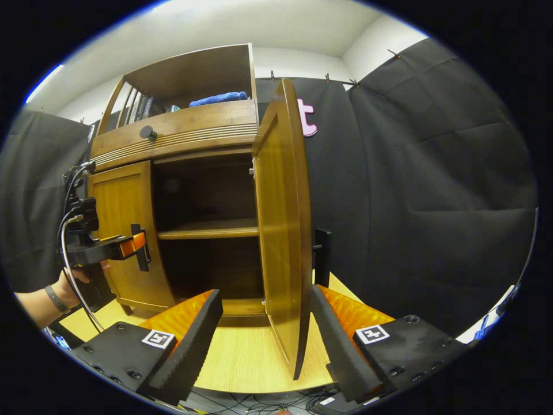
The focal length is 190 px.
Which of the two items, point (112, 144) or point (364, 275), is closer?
point (112, 144)

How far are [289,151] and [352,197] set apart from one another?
1.009 metres

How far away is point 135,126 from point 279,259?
59.0 centimetres

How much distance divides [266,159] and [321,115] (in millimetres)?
1002

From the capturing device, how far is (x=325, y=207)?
1.048 metres

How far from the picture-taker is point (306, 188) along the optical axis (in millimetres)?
155

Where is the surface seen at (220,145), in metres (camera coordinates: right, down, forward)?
(-0.140, -0.180, 0.430)

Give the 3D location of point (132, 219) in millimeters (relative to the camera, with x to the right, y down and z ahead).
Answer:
(-423, 39, 421)

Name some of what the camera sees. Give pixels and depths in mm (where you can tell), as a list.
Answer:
- blue cloth (220, 98): 442 mm
- light wooden floor panel (249, 358)

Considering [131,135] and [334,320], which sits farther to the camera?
[131,135]

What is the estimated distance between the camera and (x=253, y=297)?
23.30 inches

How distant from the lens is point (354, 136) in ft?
3.455

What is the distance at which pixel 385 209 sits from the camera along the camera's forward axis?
98.3 centimetres

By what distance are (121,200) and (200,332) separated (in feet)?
1.813

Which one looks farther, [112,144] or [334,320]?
[112,144]

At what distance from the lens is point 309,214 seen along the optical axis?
0.156 metres

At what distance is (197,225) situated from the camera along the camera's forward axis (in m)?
0.581

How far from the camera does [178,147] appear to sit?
41.5 cm
